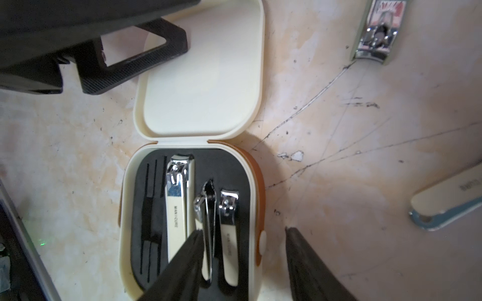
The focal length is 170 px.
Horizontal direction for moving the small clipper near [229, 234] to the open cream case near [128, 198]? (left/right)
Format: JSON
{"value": "left"}

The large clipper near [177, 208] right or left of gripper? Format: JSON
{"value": "left"}

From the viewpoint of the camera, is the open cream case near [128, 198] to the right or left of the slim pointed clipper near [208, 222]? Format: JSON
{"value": "left"}

